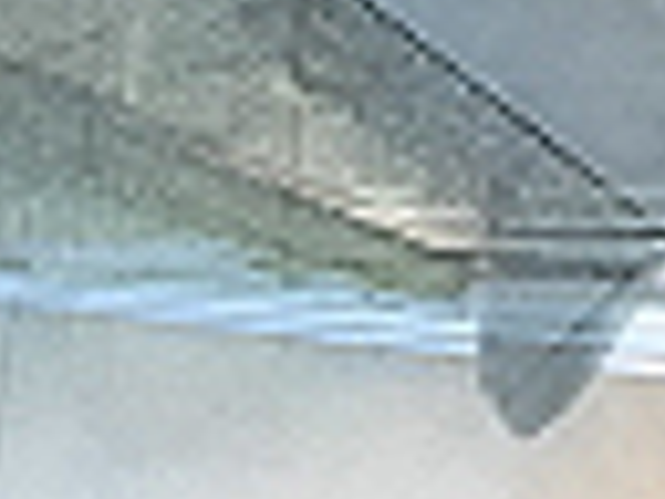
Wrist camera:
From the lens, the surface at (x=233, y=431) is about one hundred thirteen centimetres away.
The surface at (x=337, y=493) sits one hundred ten centimetres from the camera.
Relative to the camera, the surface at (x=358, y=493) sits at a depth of one hundred nine centimetres.
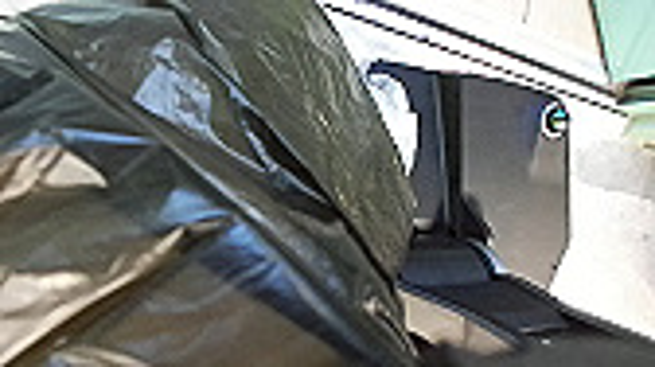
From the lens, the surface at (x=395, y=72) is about fifty-three centimetres away.
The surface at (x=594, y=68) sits one hundred three centimetres from the camera.
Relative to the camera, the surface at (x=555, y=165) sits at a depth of fifty-seven centimetres.
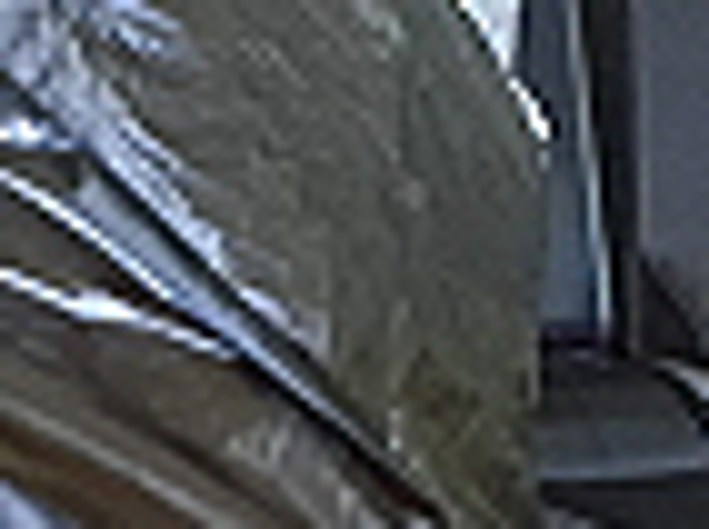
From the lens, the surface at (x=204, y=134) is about fifteen centimetres away.
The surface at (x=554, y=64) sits fifty-three centimetres from the camera.
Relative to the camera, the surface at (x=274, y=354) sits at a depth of fourteen centimetres.
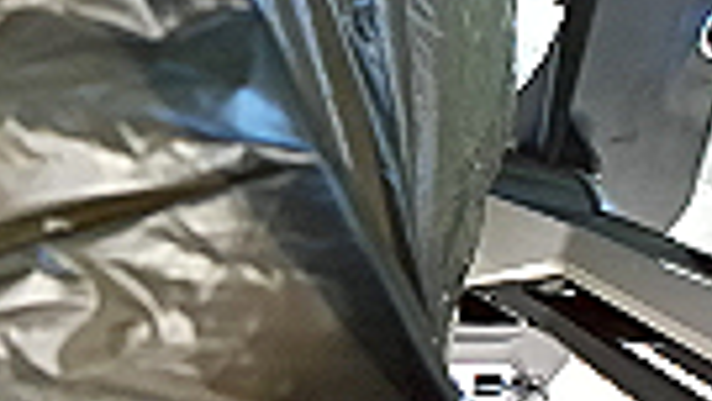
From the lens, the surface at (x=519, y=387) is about fifty-five centimetres away.
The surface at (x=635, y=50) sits fifty-two centimetres from the camera.
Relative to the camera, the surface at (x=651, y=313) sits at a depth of twenty-four centimetres.
